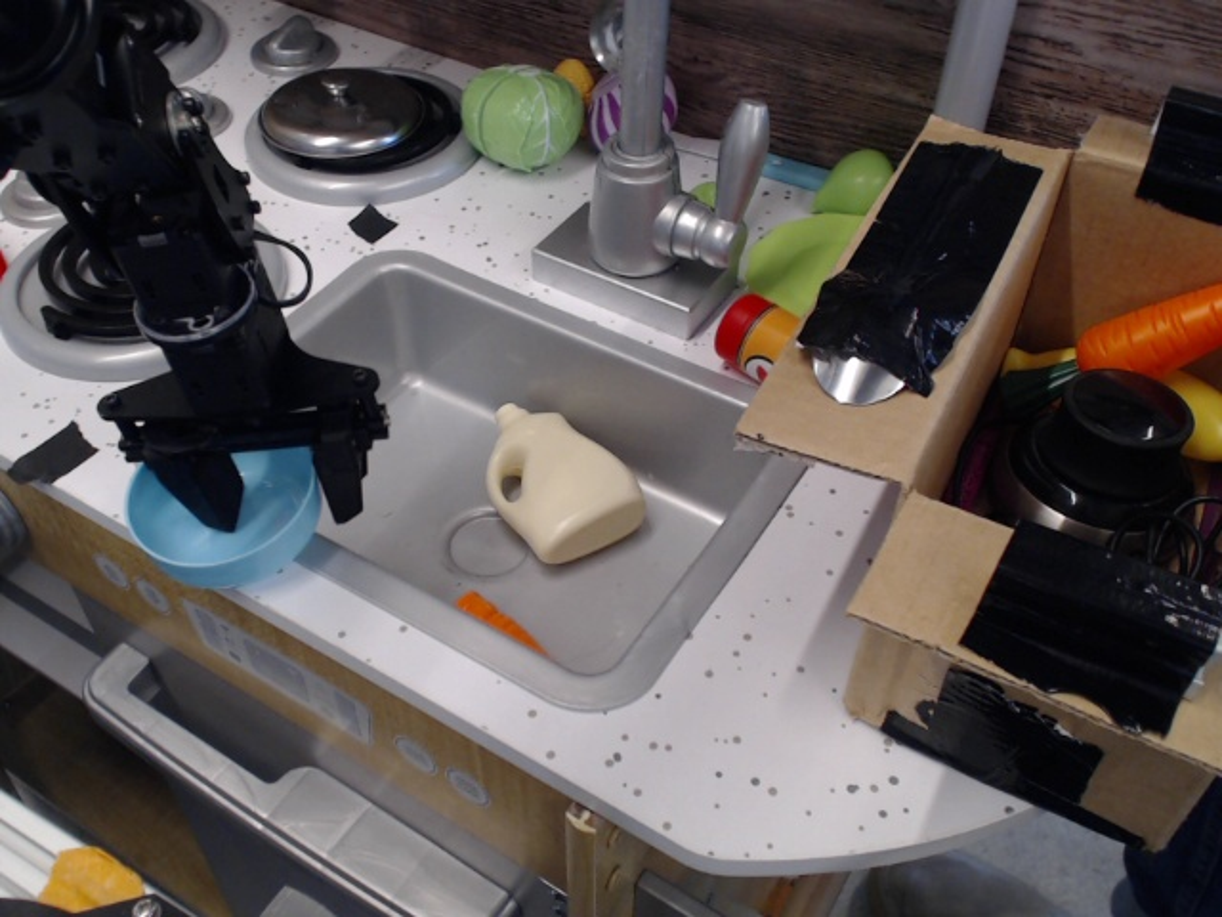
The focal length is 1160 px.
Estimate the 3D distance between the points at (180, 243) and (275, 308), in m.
0.07
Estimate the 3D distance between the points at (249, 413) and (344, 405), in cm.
3.4
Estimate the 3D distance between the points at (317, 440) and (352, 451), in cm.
1.3
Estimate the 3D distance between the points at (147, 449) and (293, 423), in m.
0.05
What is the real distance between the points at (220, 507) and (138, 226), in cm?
13.6
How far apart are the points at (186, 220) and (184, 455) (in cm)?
10.3
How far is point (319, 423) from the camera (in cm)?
43.0
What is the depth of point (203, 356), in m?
0.40
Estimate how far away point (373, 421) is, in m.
0.43
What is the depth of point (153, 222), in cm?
36.3
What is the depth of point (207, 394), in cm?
40.9
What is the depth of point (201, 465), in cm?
44.6
